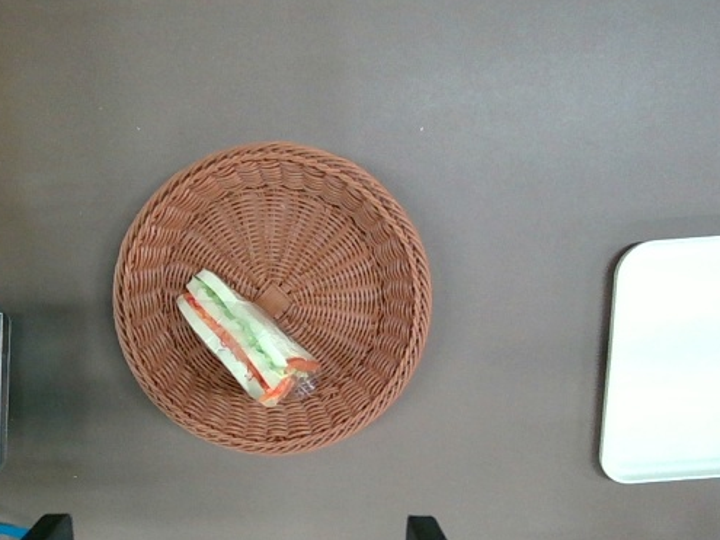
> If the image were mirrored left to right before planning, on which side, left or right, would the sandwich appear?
right
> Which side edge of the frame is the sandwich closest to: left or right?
left
